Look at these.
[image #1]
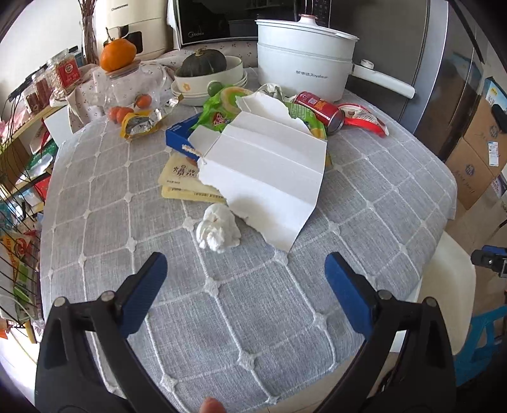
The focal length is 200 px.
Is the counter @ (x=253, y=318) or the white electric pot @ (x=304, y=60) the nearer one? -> The counter
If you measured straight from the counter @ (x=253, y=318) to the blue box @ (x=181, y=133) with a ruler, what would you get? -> 0.211 meters
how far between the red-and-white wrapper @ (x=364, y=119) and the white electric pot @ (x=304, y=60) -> 0.156 meters
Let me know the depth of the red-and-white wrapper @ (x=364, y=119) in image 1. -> 0.281 meters
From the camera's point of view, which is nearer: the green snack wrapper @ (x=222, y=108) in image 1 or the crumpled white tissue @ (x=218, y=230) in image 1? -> The crumpled white tissue
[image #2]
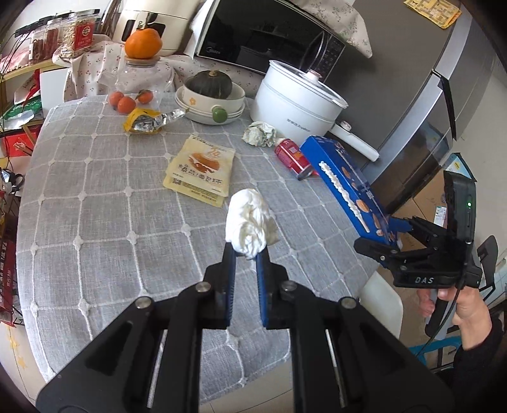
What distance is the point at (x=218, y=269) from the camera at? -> 0.088 meters
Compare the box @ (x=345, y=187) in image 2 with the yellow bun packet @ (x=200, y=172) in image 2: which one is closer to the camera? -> The box
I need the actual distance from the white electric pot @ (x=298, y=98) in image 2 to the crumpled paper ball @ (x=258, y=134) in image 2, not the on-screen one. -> 0.122 meters
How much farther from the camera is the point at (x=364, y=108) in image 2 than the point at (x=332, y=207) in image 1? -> 0.386 meters
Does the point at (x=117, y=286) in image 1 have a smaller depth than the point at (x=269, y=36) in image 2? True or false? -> True
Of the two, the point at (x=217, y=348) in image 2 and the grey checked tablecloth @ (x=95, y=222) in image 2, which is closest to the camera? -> The point at (x=217, y=348) in image 2
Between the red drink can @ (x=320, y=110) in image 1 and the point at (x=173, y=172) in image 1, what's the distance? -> 0.247 meters
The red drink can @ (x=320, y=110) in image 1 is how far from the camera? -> 0.281 meters
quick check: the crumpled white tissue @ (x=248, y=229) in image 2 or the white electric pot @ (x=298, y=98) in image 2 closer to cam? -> The crumpled white tissue
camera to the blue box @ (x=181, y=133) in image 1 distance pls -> 0.216 meters
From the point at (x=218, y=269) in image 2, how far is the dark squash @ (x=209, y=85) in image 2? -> 0.397 meters
